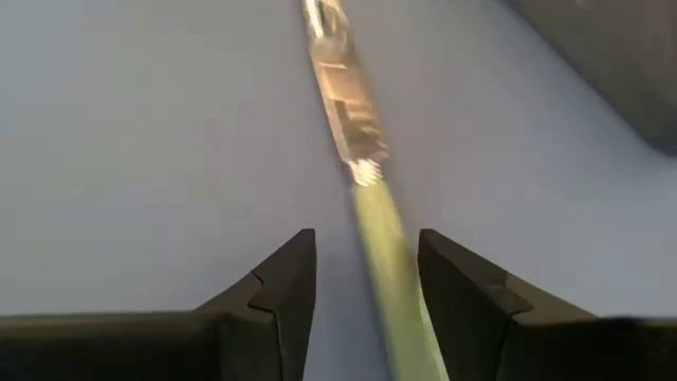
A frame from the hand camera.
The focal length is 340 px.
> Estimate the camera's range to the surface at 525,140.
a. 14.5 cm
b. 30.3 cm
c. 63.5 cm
a. 14.5 cm
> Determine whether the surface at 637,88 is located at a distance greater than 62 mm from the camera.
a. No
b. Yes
b. Yes
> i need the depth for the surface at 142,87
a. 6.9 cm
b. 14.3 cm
b. 14.3 cm
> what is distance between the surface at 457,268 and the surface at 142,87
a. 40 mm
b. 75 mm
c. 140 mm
c. 140 mm
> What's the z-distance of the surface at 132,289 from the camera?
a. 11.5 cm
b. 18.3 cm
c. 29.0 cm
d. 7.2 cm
a. 11.5 cm
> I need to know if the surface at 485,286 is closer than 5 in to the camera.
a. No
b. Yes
b. Yes
